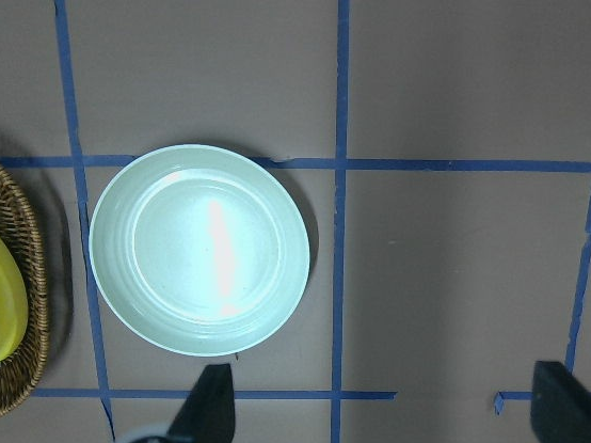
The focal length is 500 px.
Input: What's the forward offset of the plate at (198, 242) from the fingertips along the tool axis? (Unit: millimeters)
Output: 309
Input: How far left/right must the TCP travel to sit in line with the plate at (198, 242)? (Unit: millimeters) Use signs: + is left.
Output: 156
